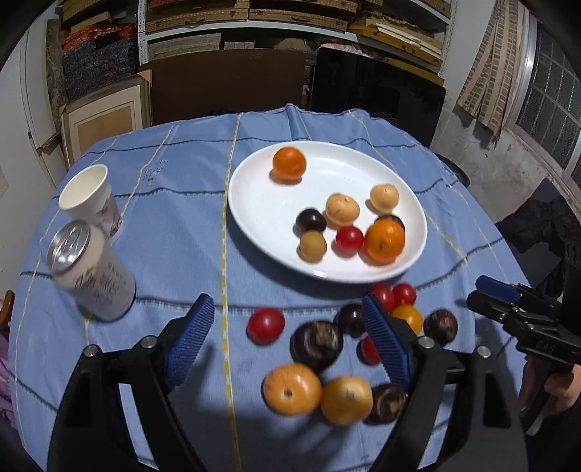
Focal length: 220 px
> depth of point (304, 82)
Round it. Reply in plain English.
The image puts point (304, 82) at a depth of 102 cm.
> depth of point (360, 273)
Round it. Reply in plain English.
The depth of point (360, 273) is 22 cm.
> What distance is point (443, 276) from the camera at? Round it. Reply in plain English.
The range from the camera to point (443, 276) is 24 cm.
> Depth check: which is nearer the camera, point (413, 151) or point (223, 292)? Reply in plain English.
The nearer to the camera, of point (413, 151) and point (223, 292), is point (223, 292).
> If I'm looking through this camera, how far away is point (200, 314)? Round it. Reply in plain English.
The scene depth at point (200, 314) is 10 cm.
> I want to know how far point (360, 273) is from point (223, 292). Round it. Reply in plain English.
distance from point (360, 273) to point (223, 292) is roughly 14 cm
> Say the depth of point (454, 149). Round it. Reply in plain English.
The image puts point (454, 149) at a depth of 119 cm.
